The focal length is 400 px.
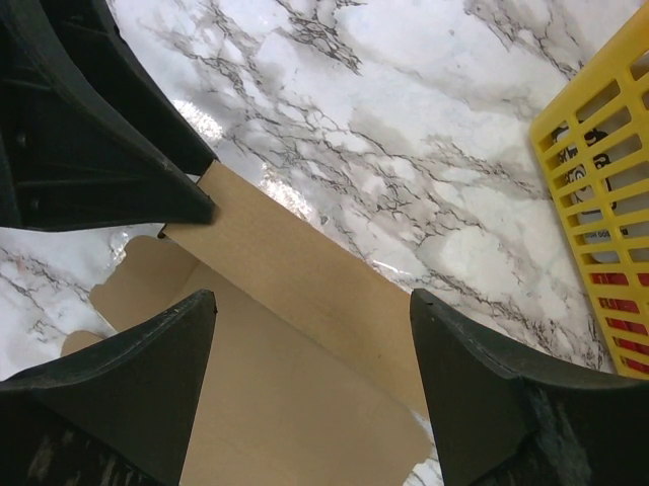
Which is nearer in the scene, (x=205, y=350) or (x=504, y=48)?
(x=205, y=350)

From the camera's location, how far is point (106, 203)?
178 mm

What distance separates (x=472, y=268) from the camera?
30.0 cm

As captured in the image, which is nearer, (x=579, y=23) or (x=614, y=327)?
(x=614, y=327)

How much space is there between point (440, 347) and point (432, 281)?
0.196 m

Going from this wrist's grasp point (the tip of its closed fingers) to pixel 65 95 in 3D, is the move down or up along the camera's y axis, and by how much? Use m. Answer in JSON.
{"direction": "up", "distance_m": 0.072}

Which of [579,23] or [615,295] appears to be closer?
[615,295]

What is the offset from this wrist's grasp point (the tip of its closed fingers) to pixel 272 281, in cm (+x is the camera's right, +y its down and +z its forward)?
(-2.1, -0.1, 4.9)

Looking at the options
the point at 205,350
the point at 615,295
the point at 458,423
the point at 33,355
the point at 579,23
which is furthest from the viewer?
the point at 579,23

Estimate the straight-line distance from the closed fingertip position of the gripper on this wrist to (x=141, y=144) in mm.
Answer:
96

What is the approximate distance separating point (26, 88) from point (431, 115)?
0.255 metres

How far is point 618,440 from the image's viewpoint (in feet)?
0.156

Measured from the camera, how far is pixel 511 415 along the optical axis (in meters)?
0.067

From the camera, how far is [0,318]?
293mm

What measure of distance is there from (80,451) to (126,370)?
1.8 cm

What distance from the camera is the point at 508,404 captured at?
0.225ft

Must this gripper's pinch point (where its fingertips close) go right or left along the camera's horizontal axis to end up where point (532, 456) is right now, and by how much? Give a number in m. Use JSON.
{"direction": "right", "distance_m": 0.039}

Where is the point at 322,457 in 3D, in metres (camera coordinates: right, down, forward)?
(-0.003, 0.154, 0.288)

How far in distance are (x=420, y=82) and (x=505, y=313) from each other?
0.189 metres

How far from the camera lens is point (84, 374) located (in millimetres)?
74

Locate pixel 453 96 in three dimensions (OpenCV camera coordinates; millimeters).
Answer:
(98, -116, 308)

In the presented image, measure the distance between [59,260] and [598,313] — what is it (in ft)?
1.309

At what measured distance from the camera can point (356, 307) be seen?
19.9cm

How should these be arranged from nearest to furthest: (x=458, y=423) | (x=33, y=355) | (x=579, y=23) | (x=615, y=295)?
(x=458, y=423) → (x=615, y=295) → (x=33, y=355) → (x=579, y=23)

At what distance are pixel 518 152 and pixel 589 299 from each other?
12.4 cm

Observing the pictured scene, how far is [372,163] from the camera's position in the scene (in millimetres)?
304

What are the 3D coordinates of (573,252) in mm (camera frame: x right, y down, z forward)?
(180, 6, 289)
